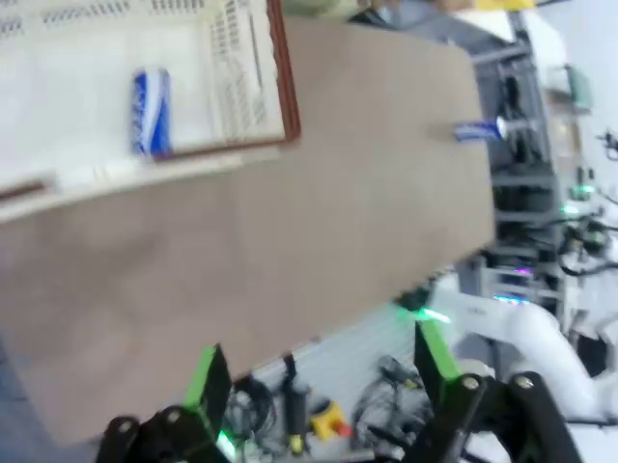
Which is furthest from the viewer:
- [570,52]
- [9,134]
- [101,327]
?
[570,52]

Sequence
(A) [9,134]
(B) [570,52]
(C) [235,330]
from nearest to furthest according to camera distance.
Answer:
(A) [9,134], (C) [235,330], (B) [570,52]

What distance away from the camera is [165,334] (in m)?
0.479

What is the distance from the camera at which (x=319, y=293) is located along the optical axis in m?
0.684

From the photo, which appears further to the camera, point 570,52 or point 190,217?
point 570,52

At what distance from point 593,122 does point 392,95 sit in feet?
9.757

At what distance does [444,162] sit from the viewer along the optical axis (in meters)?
1.008

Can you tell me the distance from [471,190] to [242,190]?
0.896 m

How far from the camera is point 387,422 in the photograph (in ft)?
3.184

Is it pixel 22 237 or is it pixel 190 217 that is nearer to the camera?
pixel 22 237

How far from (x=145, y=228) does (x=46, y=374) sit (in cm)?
25.4

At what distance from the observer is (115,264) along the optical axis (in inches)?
16.83

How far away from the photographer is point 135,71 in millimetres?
419

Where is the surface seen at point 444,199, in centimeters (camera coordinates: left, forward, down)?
(-43.1, 101.2, -12.2)

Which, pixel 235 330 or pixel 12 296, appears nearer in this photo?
pixel 12 296

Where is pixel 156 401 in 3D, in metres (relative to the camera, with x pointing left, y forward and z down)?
(0.225, 0.465, 0.250)

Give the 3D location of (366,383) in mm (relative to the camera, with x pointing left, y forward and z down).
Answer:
(-175, 914, 404)

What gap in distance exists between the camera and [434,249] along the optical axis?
983mm

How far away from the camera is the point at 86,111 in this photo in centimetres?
38.1

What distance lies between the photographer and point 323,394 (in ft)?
2.718

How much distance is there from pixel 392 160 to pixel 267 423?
0.692 meters

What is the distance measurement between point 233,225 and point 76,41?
37.3 centimetres

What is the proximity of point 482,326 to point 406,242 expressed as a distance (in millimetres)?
354
